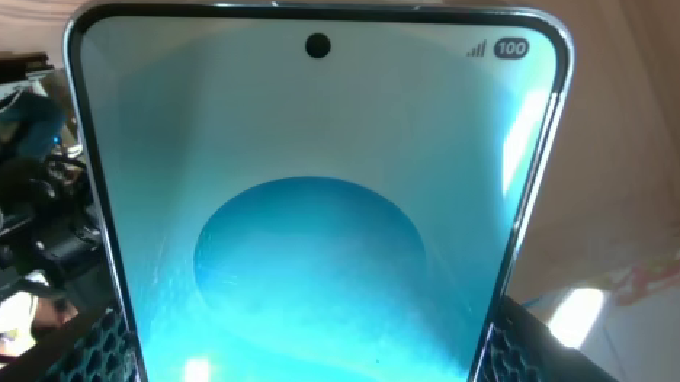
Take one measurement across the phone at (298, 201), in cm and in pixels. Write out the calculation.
True span ≈ 7.0 cm
Endpoints: (99, 201), (532, 201)
Span in pixels = 532 − 99 = 433 px
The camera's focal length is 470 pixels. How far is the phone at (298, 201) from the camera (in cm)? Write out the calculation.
Depth = focal length × true span / span in pixels = 470 × 7.0 / 433 = 7.6 cm
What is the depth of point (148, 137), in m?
0.07
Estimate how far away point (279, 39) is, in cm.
6.5
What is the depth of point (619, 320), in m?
0.91
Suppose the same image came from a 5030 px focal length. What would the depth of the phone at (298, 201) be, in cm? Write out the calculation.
Depth = focal length × true span / span in pixels = 5030 × 7.0 / 433 = 81.3 cm
